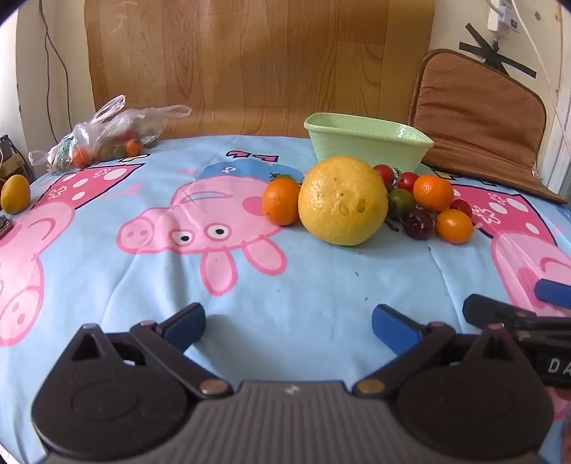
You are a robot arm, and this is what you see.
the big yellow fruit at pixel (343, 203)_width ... 6.7 cm.
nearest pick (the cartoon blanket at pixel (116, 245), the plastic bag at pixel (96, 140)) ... The cartoon blanket.
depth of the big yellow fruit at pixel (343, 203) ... 17.8 cm.
